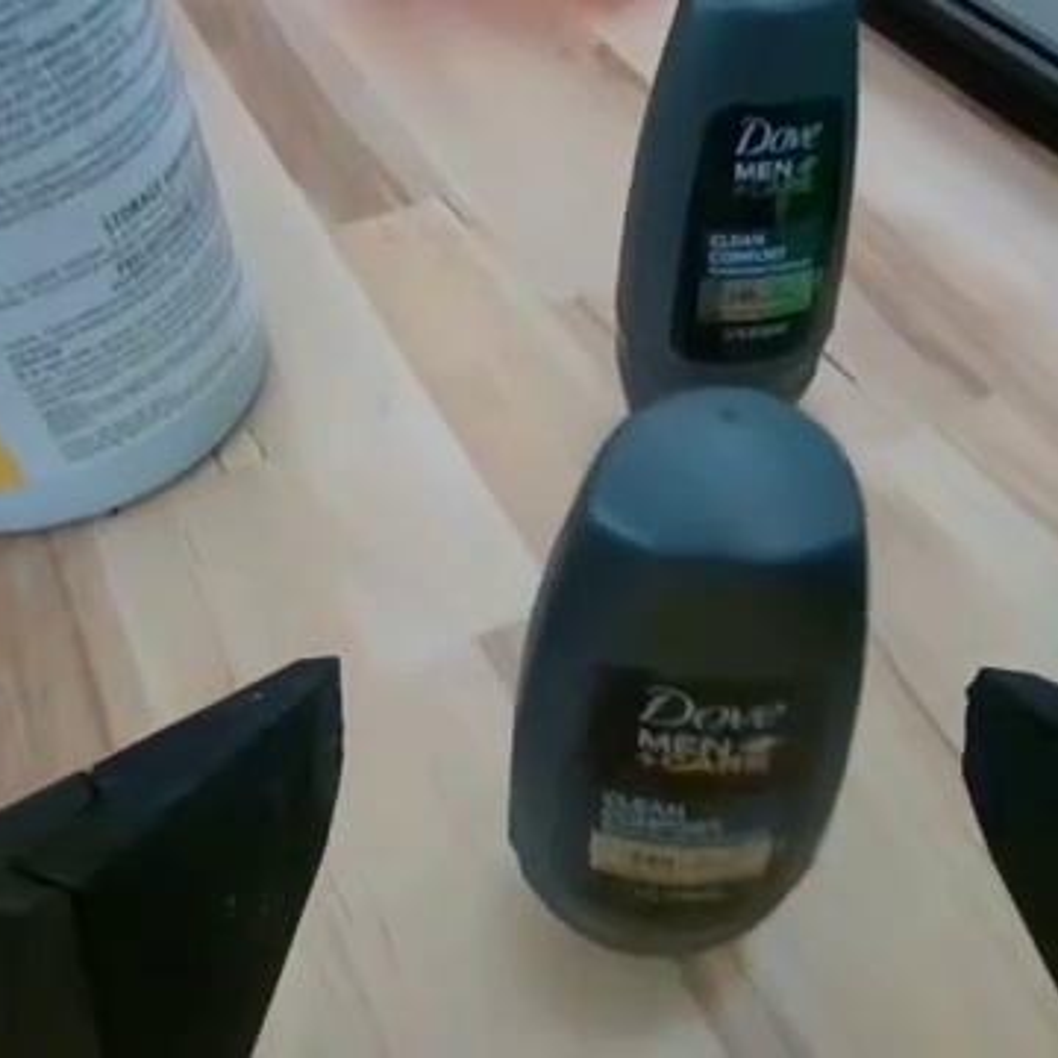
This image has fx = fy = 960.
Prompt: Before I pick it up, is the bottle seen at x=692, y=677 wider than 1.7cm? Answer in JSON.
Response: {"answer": true}

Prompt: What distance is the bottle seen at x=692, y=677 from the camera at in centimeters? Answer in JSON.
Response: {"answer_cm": 10.1}

